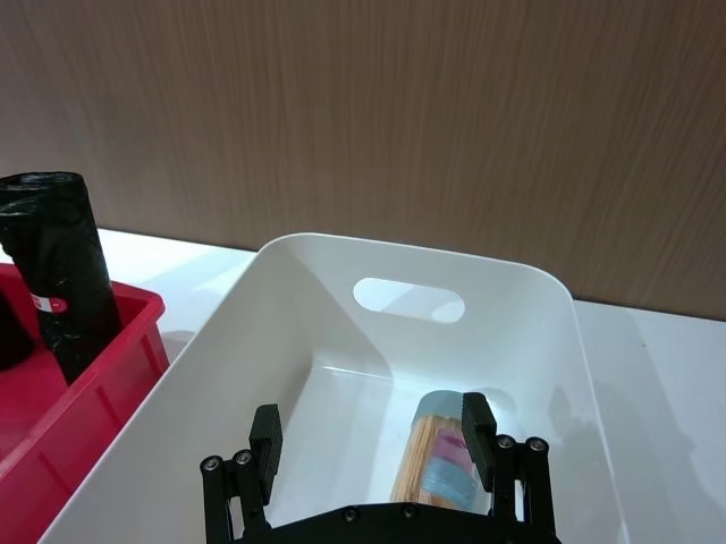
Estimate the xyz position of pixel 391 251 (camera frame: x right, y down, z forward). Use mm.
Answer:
(21, -15, 300)

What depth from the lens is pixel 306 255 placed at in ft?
1.02

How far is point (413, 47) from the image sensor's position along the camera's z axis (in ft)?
1.10

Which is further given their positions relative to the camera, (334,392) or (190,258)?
(190,258)

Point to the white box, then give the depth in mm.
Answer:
[408, 256], 300 mm

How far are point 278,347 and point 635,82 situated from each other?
1.052ft

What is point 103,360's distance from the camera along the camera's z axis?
272 millimetres

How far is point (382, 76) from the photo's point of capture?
355 millimetres

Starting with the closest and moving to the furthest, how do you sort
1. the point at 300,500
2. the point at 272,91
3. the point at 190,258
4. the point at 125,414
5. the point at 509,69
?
the point at 300,500, the point at 125,414, the point at 509,69, the point at 272,91, the point at 190,258

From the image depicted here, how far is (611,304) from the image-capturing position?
0.44 metres

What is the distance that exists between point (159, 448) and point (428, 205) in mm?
298

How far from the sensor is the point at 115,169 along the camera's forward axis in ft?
1.54

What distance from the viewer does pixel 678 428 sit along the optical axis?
330 millimetres

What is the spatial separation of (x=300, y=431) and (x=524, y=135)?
0.29 metres

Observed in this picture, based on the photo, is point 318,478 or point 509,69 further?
point 509,69

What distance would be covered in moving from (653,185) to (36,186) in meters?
0.43

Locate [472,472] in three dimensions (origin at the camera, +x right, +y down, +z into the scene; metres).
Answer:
(0.065, 0.116, 0.258)

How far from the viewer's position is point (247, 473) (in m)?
0.14
